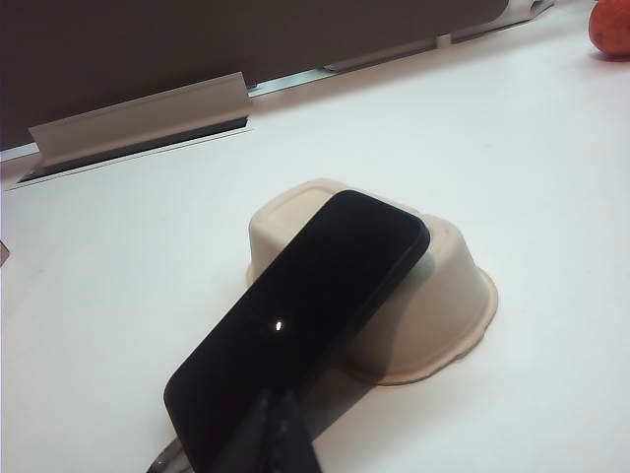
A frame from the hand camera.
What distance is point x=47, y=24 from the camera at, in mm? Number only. 667
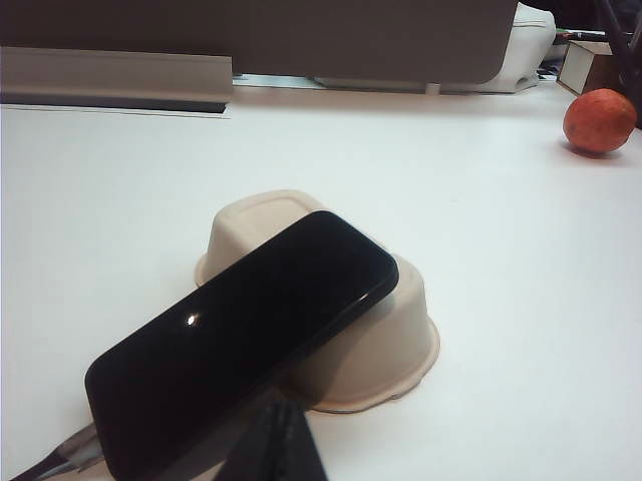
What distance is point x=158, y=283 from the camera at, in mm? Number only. 330
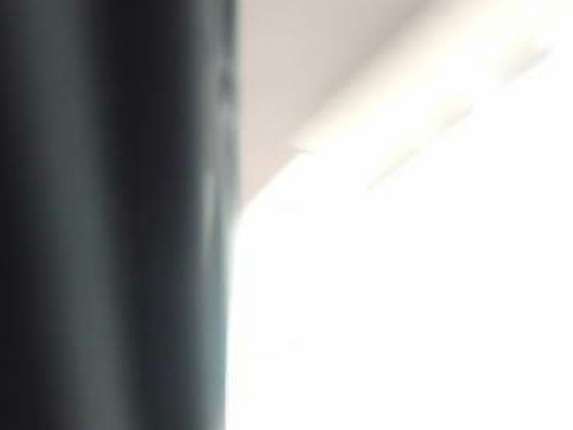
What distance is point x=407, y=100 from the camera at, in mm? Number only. 668
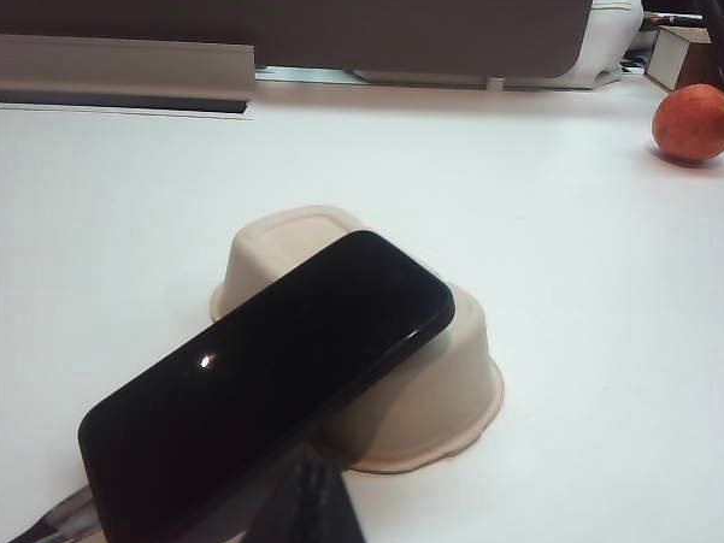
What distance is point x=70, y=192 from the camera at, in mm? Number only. 457
